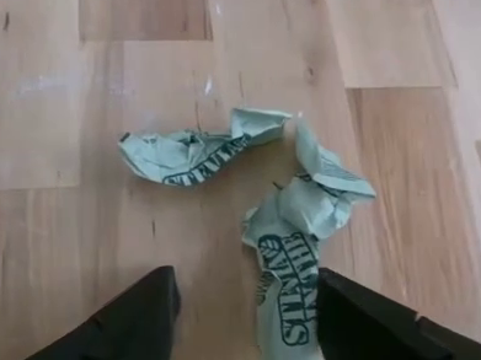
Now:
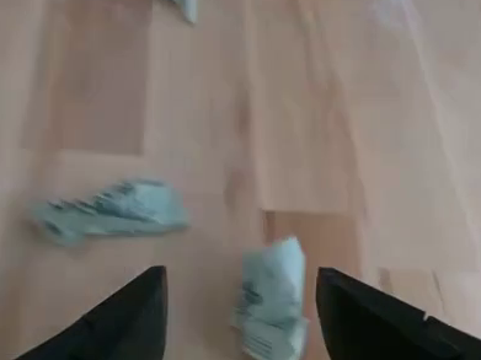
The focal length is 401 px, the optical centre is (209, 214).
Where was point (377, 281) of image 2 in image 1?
[475, 154]
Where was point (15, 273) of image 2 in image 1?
[103, 172]
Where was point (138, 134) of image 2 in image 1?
[203, 16]
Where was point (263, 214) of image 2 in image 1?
[349, 91]
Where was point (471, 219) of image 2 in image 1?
out of view
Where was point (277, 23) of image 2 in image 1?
out of view
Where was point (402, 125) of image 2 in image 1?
out of view
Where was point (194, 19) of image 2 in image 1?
out of view
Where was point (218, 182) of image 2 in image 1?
[296, 61]
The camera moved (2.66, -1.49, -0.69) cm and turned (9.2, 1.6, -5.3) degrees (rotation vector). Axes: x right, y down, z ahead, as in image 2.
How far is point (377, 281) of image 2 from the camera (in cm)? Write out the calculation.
In image 1: (475, 154)
Lens distortion: small
Without the rotation = (475, 154) rotated by (-9.2, -1.6, 5.3) degrees = (459, 243)
Parallax in x = 459 - 377 = 82 px
Pixels from centre = 459 - 209 = 250 px
Depth = (focal length * move right - pixels from centre * move ahead) / parallax = (401 * 2.66 - 250 * (-0.69)) / 82 = (1066.66 - (-172.5)) / 82 = 1239.16 / 82 = 15.1 cm
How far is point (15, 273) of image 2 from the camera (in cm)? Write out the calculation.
In image 1: (103, 172)
Lens distortion: small
Without the rotation = (103, 172) rotated by (-9.2, -1.6, 5.3) degrees = (93, 226)
Parallax in x = 93 - 15 = 78 px
Pixels from centre = 93 - 209 = -116 px
Depth = (focal length * move right - pixels from centre * move ahead) / parallax = (401 * 2.66 - (-116) * (-0.69)) / 78 = (1066.66 - 80.04) / 78 = 986.62 / 78 = 12.6 cm
